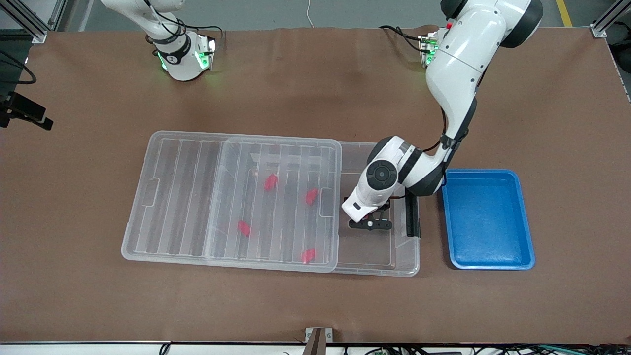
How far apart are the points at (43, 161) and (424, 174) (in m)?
1.314
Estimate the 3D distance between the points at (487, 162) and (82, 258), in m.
1.413
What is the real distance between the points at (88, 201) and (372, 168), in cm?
100.3
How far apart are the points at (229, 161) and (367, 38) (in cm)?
81.8
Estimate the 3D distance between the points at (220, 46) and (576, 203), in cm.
144.7
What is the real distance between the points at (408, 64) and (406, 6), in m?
1.522
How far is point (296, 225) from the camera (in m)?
0.903
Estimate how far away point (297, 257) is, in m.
0.872
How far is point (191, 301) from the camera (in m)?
1.009
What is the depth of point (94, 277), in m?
1.040
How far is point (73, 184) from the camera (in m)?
1.155
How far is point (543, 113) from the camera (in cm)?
122.6
